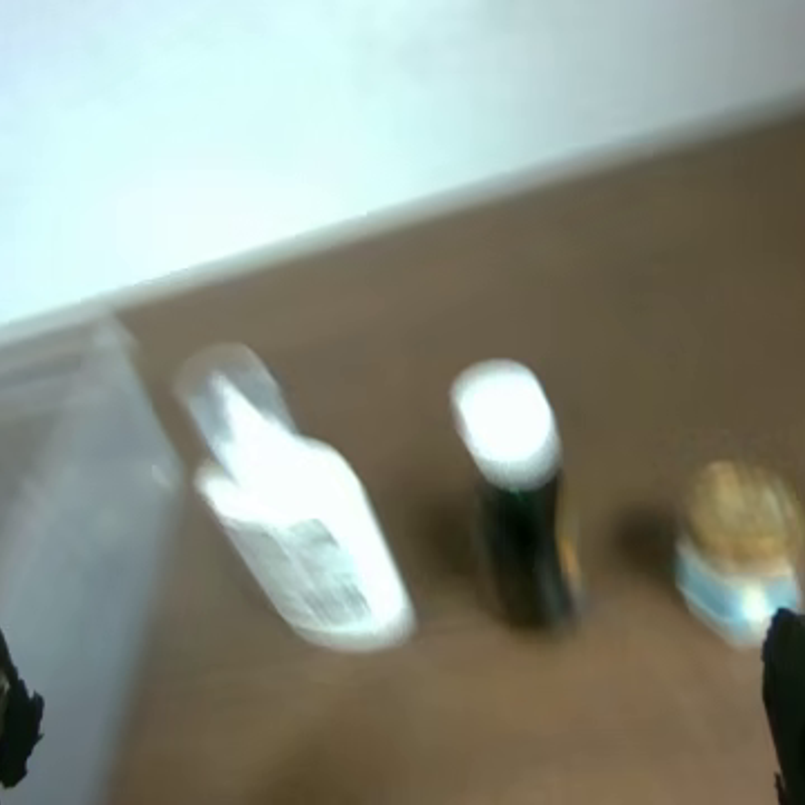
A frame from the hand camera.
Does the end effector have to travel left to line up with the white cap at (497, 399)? no
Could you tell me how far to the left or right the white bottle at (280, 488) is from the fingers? left: 3.1 centimeters
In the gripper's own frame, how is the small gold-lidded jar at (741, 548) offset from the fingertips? right: 13.3 centimeters, then down: 8.2 centimeters, then forward: 13.9 centimeters
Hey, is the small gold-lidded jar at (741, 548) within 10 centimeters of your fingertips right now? no
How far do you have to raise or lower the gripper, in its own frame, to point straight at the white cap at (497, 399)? down: 3.6 centimeters
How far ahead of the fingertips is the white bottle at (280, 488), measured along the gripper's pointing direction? approximately 16.0 centimeters
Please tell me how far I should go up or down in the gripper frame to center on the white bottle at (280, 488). down: 7.1 centimeters
